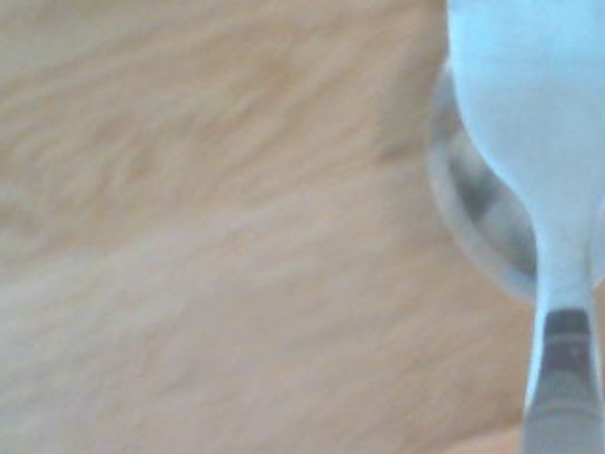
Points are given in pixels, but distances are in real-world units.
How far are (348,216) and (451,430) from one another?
0.146 ft

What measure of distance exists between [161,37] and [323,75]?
32mm

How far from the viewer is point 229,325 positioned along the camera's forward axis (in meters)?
0.220

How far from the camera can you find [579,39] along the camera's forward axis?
17.1cm

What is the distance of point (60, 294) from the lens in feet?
0.735

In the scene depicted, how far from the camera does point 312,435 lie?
21.7 cm

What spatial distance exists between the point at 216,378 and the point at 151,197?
1.46 inches

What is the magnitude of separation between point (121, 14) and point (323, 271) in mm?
63

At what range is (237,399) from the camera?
0.720ft

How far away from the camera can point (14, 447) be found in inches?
8.82

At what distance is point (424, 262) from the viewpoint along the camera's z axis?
0.216 metres

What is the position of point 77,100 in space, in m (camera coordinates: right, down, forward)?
(-0.043, -0.024, 0.225)

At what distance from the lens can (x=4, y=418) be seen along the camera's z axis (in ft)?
0.737

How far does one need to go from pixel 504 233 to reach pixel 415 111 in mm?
29

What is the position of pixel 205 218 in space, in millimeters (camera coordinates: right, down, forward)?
(-19, -2, 221)

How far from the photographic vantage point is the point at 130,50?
8.82 inches

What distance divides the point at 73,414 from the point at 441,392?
7.1 cm

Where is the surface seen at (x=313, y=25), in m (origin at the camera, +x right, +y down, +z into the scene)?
(0.002, -0.038, 0.220)
